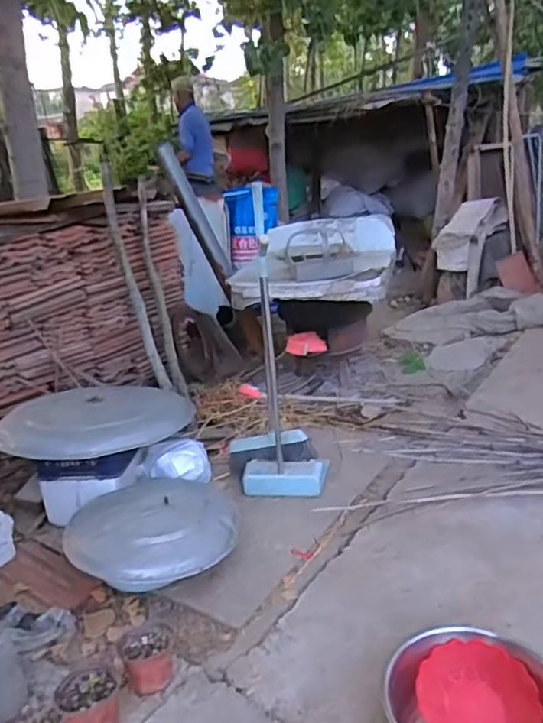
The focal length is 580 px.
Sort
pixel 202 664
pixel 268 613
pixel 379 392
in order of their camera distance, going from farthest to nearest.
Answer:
pixel 379 392
pixel 268 613
pixel 202 664

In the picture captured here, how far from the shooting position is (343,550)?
1613 millimetres

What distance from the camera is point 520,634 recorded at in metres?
1.258

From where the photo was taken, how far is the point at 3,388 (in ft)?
7.881

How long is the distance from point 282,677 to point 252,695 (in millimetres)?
73

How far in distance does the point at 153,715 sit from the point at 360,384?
6.071 feet

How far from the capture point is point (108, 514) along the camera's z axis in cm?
154.2

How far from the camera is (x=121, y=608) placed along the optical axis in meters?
1.486

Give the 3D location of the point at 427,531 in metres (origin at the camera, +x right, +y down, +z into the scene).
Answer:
(0.433, 0.473, 1.616)

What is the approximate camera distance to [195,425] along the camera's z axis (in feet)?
7.833

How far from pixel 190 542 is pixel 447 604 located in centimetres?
63.0

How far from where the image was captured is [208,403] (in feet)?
8.341

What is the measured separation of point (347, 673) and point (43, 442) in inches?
42.59

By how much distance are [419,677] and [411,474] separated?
2.685ft

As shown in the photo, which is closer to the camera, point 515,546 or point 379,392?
point 515,546

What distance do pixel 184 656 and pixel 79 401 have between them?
0.948 meters

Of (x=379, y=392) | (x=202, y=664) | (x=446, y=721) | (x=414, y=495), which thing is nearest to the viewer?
(x=446, y=721)

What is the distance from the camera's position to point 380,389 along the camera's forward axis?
2732 mm

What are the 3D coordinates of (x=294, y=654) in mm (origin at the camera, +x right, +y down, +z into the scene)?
(49, 636, 1259)

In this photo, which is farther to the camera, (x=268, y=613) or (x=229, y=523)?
(x=229, y=523)

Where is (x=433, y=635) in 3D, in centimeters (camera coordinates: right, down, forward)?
(30.9, 52.4, 111.1)

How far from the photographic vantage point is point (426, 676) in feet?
3.721

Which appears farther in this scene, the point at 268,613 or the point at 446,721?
the point at 268,613
